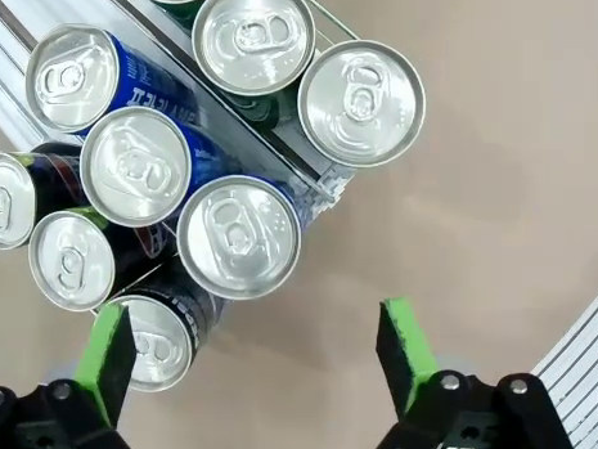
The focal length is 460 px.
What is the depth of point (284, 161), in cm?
32.1
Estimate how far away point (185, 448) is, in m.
0.342
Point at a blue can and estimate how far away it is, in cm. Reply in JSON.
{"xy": [144, 160], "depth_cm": 19.5}
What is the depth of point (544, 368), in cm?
42.6
